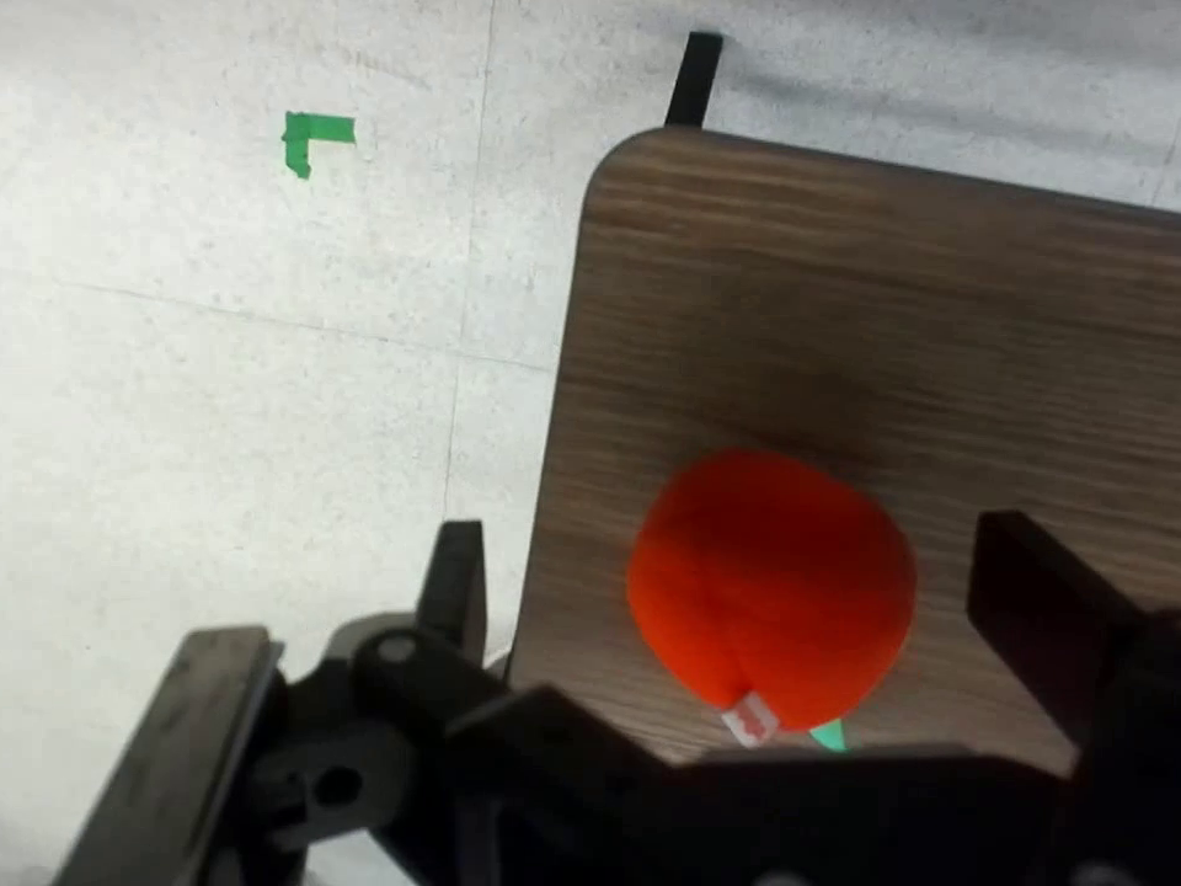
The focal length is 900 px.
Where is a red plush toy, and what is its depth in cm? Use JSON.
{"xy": [769, 561], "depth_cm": 15.2}
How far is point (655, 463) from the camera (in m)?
0.19
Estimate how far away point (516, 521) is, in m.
0.94
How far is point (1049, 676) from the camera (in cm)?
13.3
